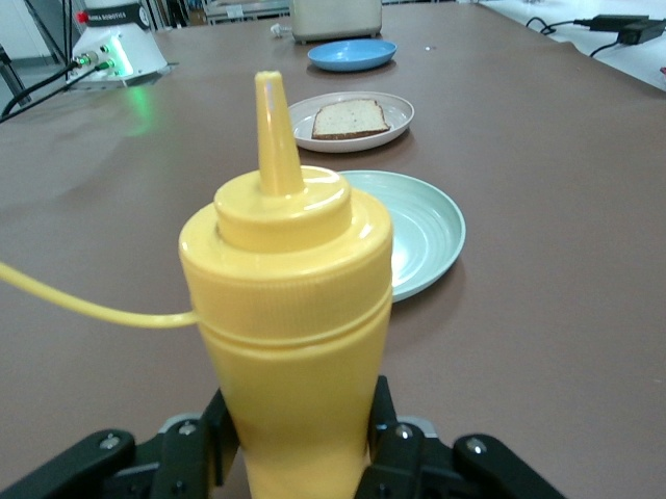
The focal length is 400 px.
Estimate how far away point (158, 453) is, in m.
0.11
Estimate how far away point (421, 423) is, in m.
0.15
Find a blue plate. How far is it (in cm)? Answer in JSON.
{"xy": [350, 61], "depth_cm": 82.2}
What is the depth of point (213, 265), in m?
0.09
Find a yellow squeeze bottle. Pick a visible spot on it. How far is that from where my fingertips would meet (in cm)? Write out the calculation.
Where the fingertips would meet: at (308, 397), depth ~ 16.4 cm
Yellow squeeze bottle: at (285, 259), depth ~ 8.9 cm
Forward = object depth - fingertip depth = 8.9 - 16.4 = -7.5 cm
Right of the fingertips ~ 0.0 cm
Down from the fingertips ~ -5.8 cm
Straight-line distance = sqrt(forward**2 + right**2 + down**2) = sqrt((-7.5)**2 + 0.0**2 + (-5.8)**2) = 9.5 cm
